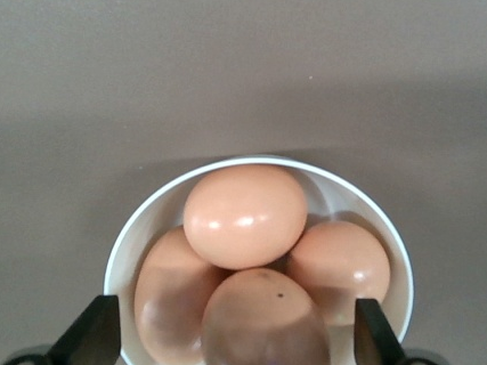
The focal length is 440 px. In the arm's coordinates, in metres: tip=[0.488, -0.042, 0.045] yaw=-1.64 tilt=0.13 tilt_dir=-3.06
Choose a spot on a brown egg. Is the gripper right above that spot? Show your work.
Brown egg: pixel (265, 333)
Where the gripper would land: (240, 310)
Gap right in the image ≈ 0.008 m
Gap up in the image ≈ 0.008 m, ignoring height (the point only appears below the landing spot because of the viewpoint)
Image right, in the arm's axes = (cos(yaw), sin(yaw)) = (cos(-1.64), sin(-1.64)) = (-0.069, -0.998)
Image up, in the arm's axes = (-sin(yaw), cos(yaw)) = (0.998, -0.069)
Move = gap right × image right + gap up × image up = 0.008 × (-0.069, -0.998) + 0.008 × (0.998, -0.069) = (0.007, -0.009) m
New position = tip + move = (0.488, -0.042) + (0.007, -0.009) = (0.495, -0.051) m
Length of the move = √(0.007² + (-0.009)²) = 0.011 m
Lined up (within 0.02 m)? 0.011 < 0.02, so yes
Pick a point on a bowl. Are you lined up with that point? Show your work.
Bowl: pixel (333, 199)
Where the gripper would land: (240, 310)
Gap right in the image ≈ 0.040 m
Gap up in the image ≈ 0.030 m
Image right, in the arm's axes = (cos(yaw), sin(yaw)) = (cos(-1.64), sin(-1.64)) = (-0.069, -0.998)
Image up, in the arm's axes = (-sin(yaw), cos(yaw)) = (0.998, -0.069)
Move = gap right × image right + gap up × image up = 0.040 × (-0.069, -0.998) + 0.030 × (0.998, -0.069) = (0.027, -0.042) m
New position = tip + move = (0.488, -0.042) + (0.027, -0.042) = (0.515, -0.084) m
Length of the move = √(0.027² + (-0.042)²) = 0.050 m
Lined up (within 0.02 m)? 0.050 ≥ 0.02, so no
